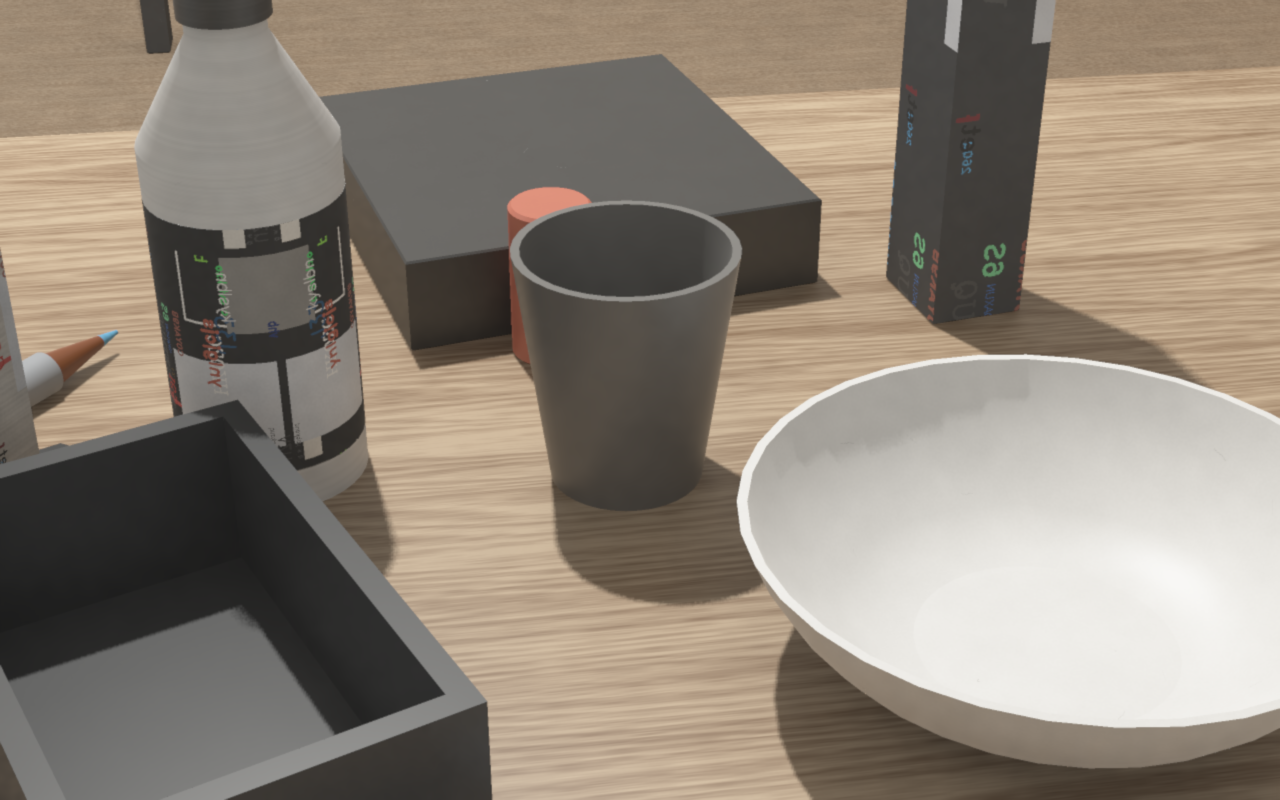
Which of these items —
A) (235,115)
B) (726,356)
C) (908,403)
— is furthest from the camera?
(726,356)

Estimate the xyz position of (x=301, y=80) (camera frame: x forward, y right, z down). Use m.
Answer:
(0.586, -0.107, -0.101)

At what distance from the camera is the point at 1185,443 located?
23.68 inches

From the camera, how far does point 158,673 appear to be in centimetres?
55.0

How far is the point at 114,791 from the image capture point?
1.661 ft

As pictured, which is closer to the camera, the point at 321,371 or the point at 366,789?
the point at 366,789

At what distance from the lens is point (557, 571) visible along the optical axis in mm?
601

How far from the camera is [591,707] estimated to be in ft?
1.778

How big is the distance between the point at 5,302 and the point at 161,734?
0.496 feet

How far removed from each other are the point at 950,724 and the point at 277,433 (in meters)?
0.253

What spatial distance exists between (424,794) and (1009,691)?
18.2cm

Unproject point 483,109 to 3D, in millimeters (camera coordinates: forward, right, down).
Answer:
(845, -71, -133)

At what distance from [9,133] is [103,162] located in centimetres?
256.4

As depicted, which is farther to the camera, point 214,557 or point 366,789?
point 214,557

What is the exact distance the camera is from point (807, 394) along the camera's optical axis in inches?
27.54

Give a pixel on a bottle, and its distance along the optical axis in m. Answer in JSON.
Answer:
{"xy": [254, 241], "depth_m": 0.579}

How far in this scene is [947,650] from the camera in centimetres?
55.9

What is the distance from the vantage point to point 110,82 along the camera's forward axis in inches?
137.75

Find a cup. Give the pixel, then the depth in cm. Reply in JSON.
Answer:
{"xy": [626, 352], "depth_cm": 59.0}
